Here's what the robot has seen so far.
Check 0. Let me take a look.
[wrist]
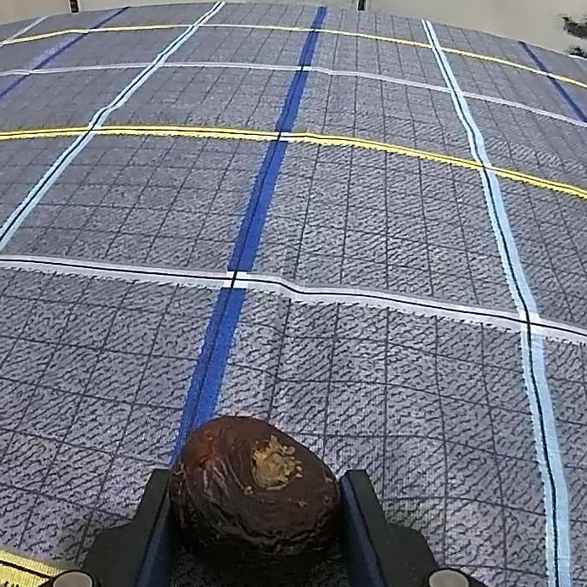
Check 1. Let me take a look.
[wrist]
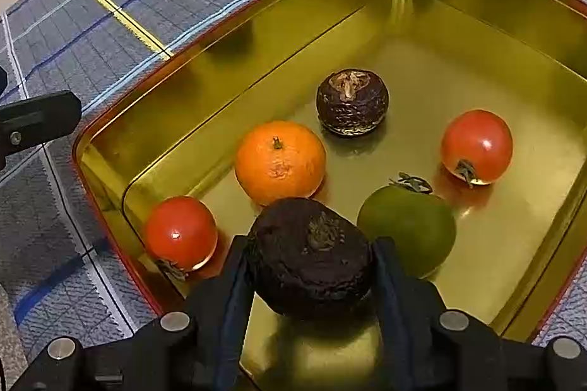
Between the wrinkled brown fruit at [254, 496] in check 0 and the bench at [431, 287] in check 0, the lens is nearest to the wrinkled brown fruit.
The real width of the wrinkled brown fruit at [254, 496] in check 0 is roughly 3.7 cm.
